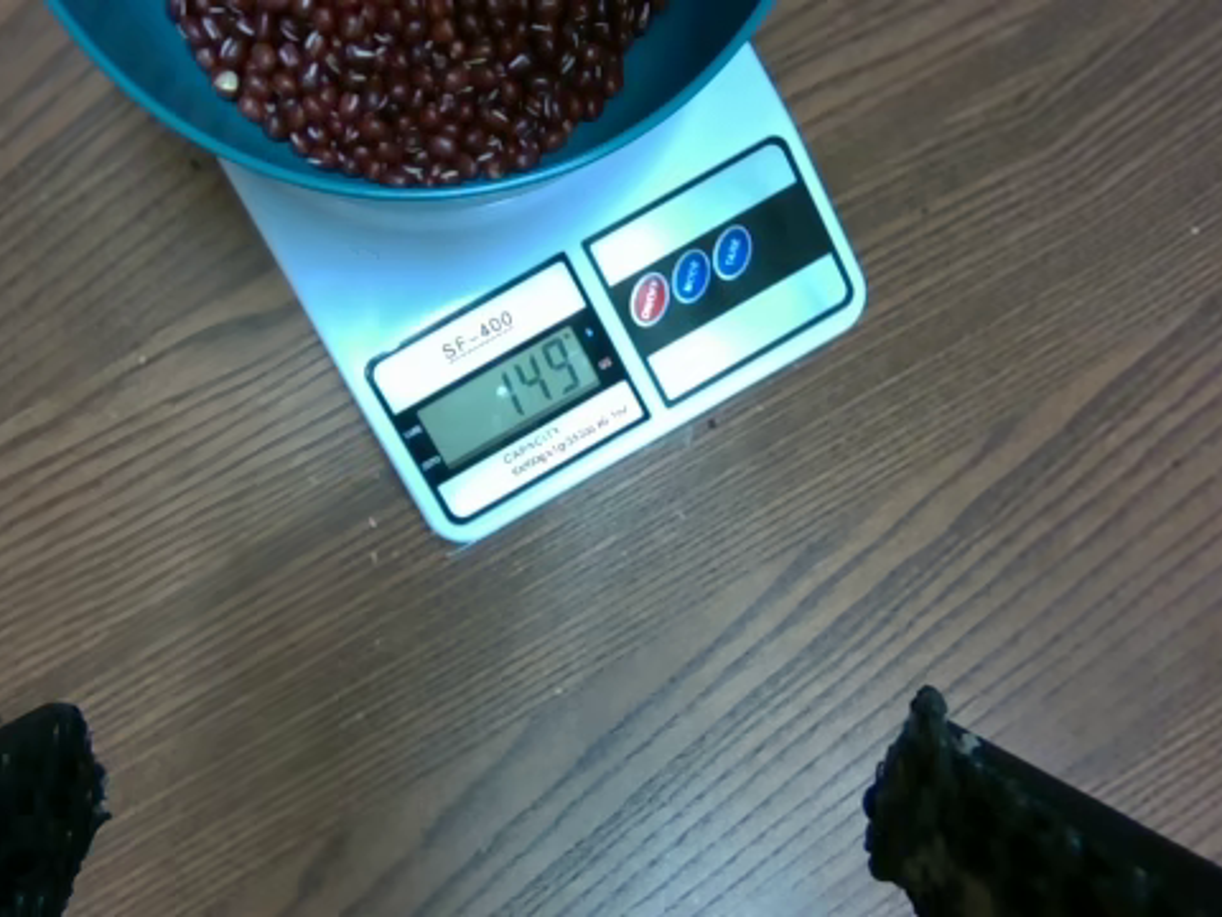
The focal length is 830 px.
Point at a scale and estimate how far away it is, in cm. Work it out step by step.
Position in the image: (543, 319)
Endpoints: (337, 360), (784, 111)
Size in the image = √((784 - 337)² + (360 - 111)²) = 512 px
True size ≈ 15.0 cm
Distance from the camera = focal length × true size / size in the image = 830 × 15.0 / 512 = 24.3 cm
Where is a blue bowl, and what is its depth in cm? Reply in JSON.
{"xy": [159, 54], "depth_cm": 18.9}
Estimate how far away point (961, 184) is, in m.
0.266
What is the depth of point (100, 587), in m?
0.256
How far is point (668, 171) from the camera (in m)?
0.240
